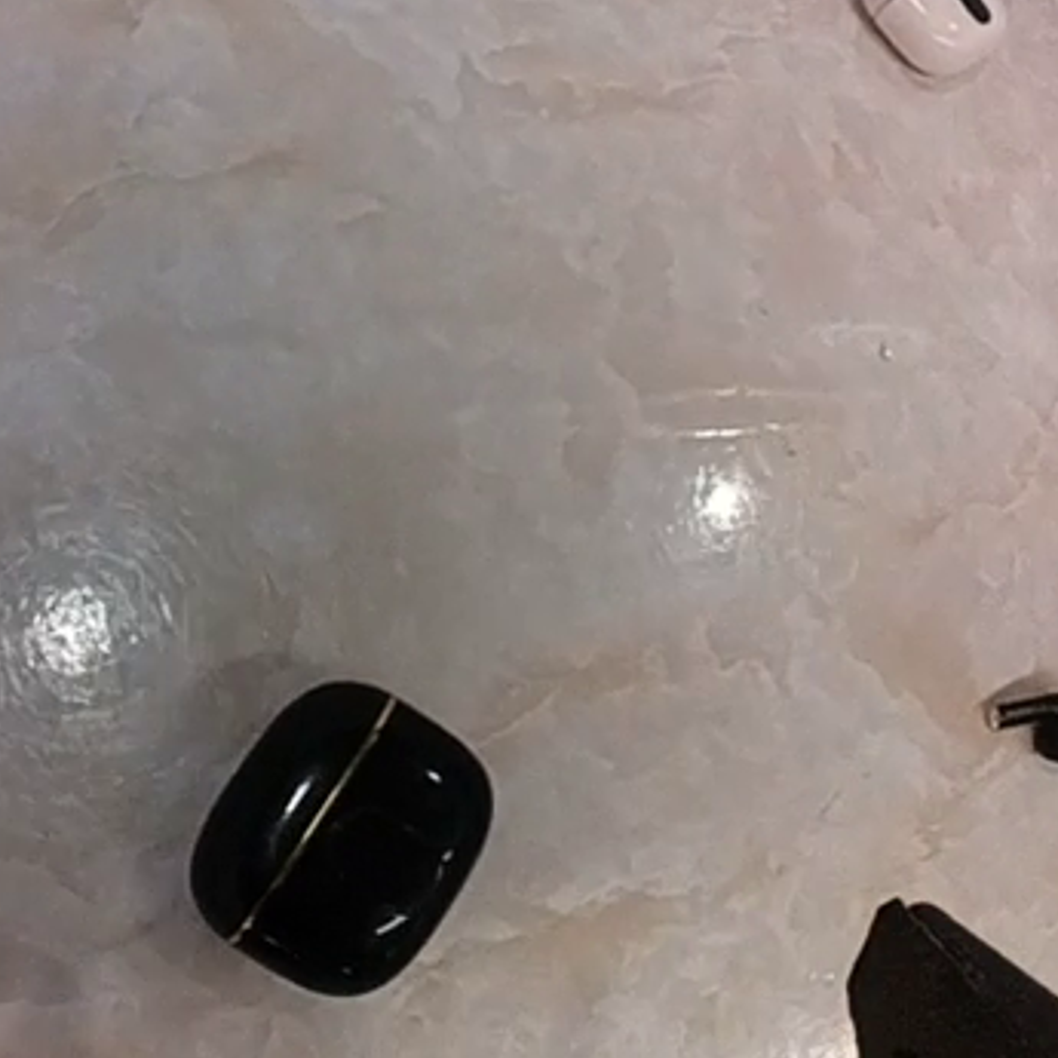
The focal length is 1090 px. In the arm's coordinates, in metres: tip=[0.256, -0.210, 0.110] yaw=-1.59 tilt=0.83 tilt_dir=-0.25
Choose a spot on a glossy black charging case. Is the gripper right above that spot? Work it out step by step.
Glossy black charging case: pixel (348, 826)
Spot straight below the gripper: (290, 921)
Error right in the image ≈ 0.010 m
Error up in the image ≈ 0.016 m
Image right, in the arm's axes = (cos(yaw), sin(yaw)) = (cos(-1.59), sin(-1.59)) = (-0.019, -1.000)
Image up, in the arm's axes = (-sin(yaw), cos(yaw)) = (1.000, -0.019)
Move = error right · image right + error up · image up = 0.010 · (-0.019, -1.000) + 0.016 · (1.000, -0.019) = (0.016, -0.010) m
Target = tip + move = (0.256, -0.210) + (0.016, -0.010) = (0.272, -0.220) m
Length of the move = √(0.016² + (-0.010)²) = 0.019 m
Lined up (within 0.02 m)? 0.019 < 0.02, so yes
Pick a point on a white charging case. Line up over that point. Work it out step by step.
White charging case: pixel (933, 7)
Spot straight below the gripper: (290, 921)
Error right in the image ≈ 0.190 m
Error up in the image ≈ 0.239 m
Image right, in the arm's axes = (cos(yaw), sin(yaw)) = (cos(-1.59), sin(-1.59)) = (-0.019, -1.000)
Image up, in the arm's axes = (-sin(yaw), cos(yaw)) = (1.000, -0.019)
Move = error right · image right + error up · image up = 0.190 · (-0.019, -1.000) + 0.239 · (1.000, -0.019) = (0.235, -0.195) m
Target = tip + move = (0.256, -0.210) + (0.235, -0.195) = (0.491, -0.405) m
Length of the move = √(0.235² + (-0.195)²) = 0.305 m
Lined up before the move (within 0.02 m)? 0.305 ≥ 0.02, so no
